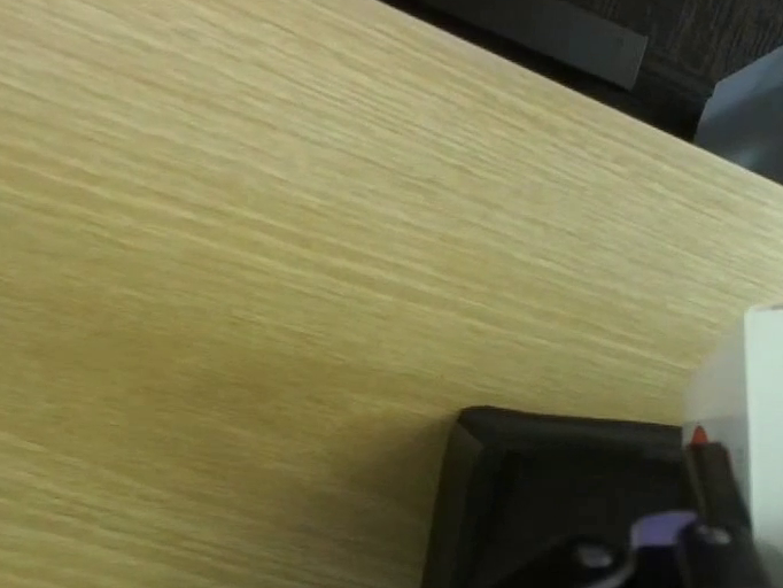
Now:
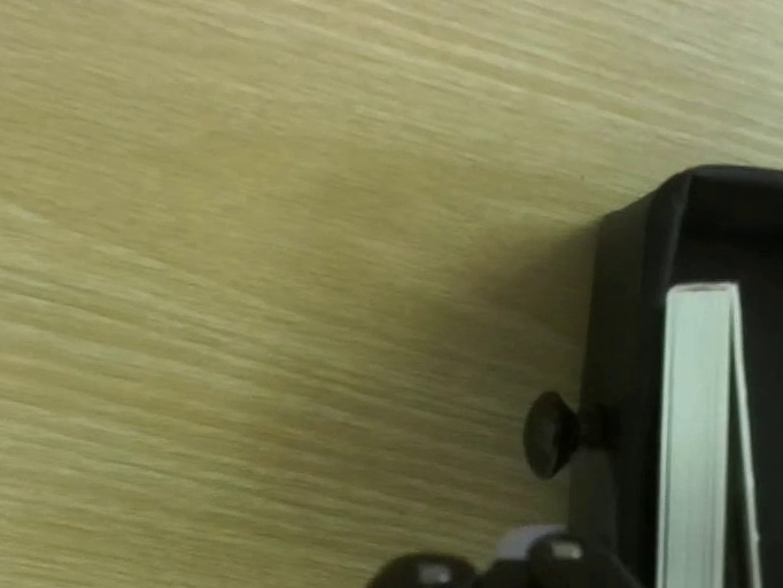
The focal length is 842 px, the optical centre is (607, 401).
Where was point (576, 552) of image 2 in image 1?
on the gripper
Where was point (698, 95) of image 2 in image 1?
[555, 305]
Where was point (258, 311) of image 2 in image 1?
[130, 490]
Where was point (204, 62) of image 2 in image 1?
[93, 269]
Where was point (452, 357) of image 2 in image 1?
[309, 531]
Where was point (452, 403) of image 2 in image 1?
[306, 571]
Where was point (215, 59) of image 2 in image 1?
[103, 266]
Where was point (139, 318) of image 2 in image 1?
[17, 495]
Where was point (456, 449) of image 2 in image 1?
out of view
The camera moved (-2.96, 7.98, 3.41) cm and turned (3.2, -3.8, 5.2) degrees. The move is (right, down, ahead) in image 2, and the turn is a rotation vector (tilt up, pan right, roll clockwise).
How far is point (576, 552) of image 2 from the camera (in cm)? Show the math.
In image 1: it moves with the camera, so can't triangulate
Depth ≈ 12.3 cm
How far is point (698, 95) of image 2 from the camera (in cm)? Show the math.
In image 1: (555, 305)
Lens distortion: small
Corrected for the turn = (555, 305) rotated by (-3.2, 3.8, -5.2) degrees = (605, 355)
Shift in y = 355 − 95 = 260 px
Pixels from centre = 355 − 401 = -46 px
Depth = (focal length × move down − pixels from centre × move ahead) ÷ shift = (842 × 7.98 − (-46) × 3.41) ÷ 260 = (6719.16 − (-156.86)) ÷ 260 = 6876.02 ÷ 260 = 26.4 cm
